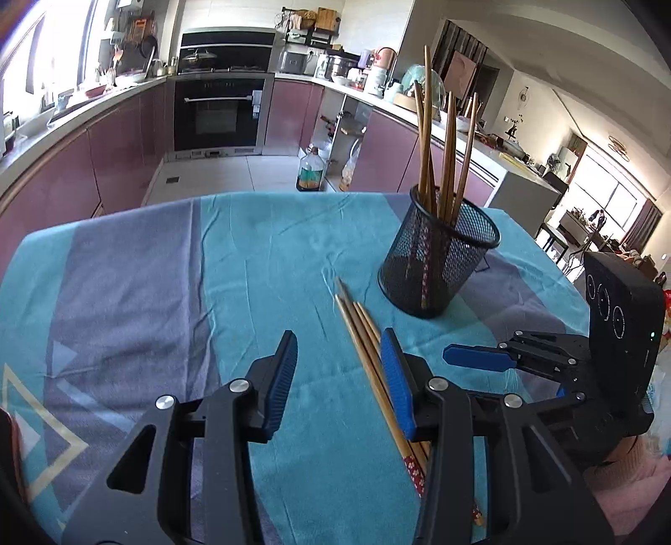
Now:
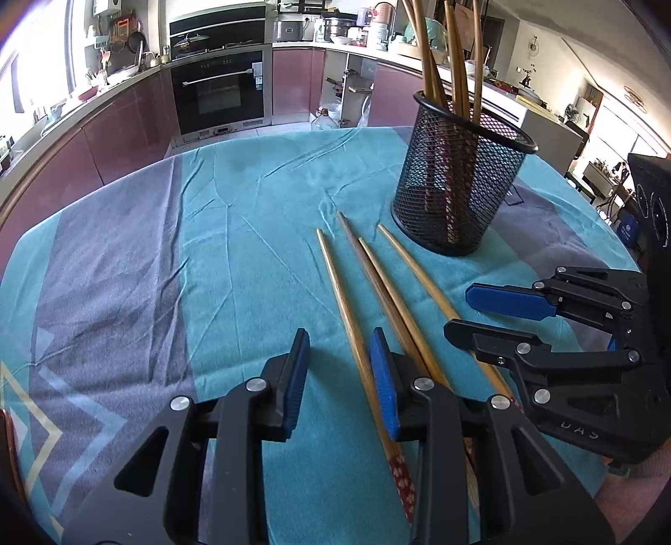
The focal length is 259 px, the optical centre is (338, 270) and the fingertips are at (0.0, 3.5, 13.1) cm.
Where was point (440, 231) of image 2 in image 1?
[416, 298]
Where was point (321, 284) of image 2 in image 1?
[325, 337]
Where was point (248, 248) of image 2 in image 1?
[267, 303]
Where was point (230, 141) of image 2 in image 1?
[243, 191]
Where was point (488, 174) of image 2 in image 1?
[459, 259]
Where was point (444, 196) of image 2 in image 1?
[422, 270]
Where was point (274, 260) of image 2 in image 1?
[288, 315]
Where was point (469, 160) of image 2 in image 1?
[445, 249]
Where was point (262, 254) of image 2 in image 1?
[278, 309]
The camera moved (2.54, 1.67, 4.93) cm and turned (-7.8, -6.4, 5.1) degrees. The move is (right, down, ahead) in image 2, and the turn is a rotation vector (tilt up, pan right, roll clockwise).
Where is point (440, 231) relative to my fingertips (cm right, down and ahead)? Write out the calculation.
Match in image 1: (416, 298)
Lens distortion: too large to triangulate
Estimated depth ≈ 16.7 cm
Right of the camera ≈ 7.0 cm
Down from the camera ≈ -2.7 cm
Offset = (right, down, depth) − fingertips = (7.0, -2.7, 16.7) − (0.0, 3.5, 13.1) = (7.0, -6.2, 3.6) cm
Between the fingers? no
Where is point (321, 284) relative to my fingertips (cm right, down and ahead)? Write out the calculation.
Match in image 1: (325, 337)
Lens distortion: small
With the camera's turn undone = (325, 337) rotated by (7.8, 6.4, -5.1) degrees = (358, 300)
Shift in x = 358 − 321 = 37 px
Pixels from centre = 358 − 338 = 20 px
Depth = (focal length × move right − pixels from centre × move ahead) / shift = (259 × 2.54 − 20 × 4.93) / 37 = (657.86 − 98.6) / 37 = 559.26 / 37 = 15.1 cm
Right of the camera = (x − centre x) × depth / focal length = (321 − 338) × 15.1 / 259 = -1.0 cm
Down from the camera = (y − centre y) × depth / focal length = (284 − 270) × 15.1 / 259 = 0.8 cm
Offset = (right, down, depth) − fingertips = (-1.0, 0.8, 15.1) − (0.0, 3.5, 13.1) = (-1.0, -2.7, 2.0) cm
Between the fingers? no
